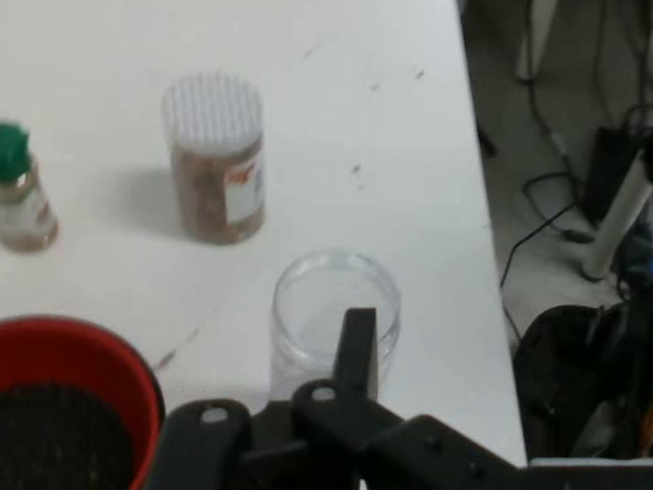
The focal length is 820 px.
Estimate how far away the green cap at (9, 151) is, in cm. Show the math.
Real span ≈ 3.6 cm
Opposite edges: (9, 123), (9, 180)
Apparent span = 180 − 123 = 57 px
Depth = focal length × real span ÷ apparent span = 820 × 3.6 ÷ 57 = 51.8 cm
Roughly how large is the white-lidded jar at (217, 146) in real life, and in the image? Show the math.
Real span ≈ 12.8 cm
Opposite edges: (206, 72), (233, 242)
Apparent span = √((233 − 206)² + (242 − 72)²) = 172 px
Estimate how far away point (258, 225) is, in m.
0.628
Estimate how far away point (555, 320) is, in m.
1.084
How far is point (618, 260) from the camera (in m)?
1.311
